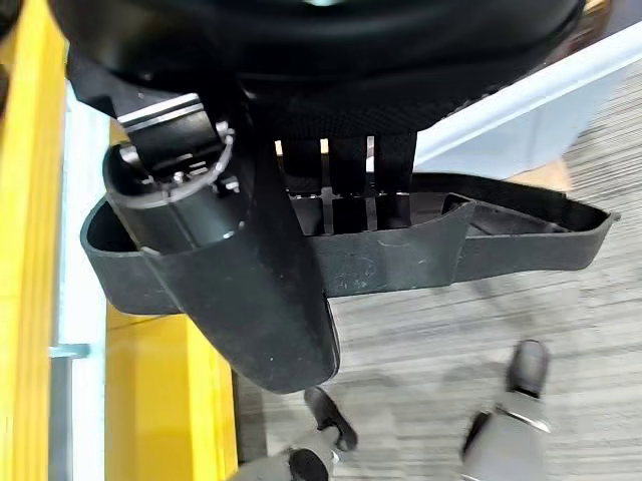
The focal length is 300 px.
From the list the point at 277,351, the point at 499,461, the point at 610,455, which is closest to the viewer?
the point at 277,351

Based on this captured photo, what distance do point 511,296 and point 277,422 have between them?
69.3cm

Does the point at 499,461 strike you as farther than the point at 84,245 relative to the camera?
Yes

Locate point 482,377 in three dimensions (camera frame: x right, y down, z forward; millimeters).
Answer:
(347, 275, 648)

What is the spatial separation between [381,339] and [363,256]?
2.402ft

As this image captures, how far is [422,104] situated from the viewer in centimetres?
5.8

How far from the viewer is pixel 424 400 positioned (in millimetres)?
691

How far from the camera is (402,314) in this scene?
750mm

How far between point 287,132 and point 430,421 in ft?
2.558

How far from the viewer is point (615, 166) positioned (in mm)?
607

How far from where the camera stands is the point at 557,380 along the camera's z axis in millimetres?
594

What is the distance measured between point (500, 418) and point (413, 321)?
1.163 feet

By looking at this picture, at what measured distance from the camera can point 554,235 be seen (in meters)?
0.096

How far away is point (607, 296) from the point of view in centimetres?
58.1

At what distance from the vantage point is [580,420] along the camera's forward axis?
569 mm

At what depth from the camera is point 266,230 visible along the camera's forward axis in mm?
61

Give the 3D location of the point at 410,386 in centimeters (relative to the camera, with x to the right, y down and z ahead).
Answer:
(21.3, 32.2, 71.0)

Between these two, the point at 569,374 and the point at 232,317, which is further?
the point at 569,374

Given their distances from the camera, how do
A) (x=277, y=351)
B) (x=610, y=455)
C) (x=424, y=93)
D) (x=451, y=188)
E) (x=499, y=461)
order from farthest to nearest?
(x=610, y=455) > (x=499, y=461) > (x=451, y=188) > (x=277, y=351) > (x=424, y=93)

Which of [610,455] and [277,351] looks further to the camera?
[610,455]

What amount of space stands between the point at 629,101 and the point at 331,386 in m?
0.924

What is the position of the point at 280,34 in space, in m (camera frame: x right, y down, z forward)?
(-0.005, -0.029, 0.041)

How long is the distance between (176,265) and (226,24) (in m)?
0.040
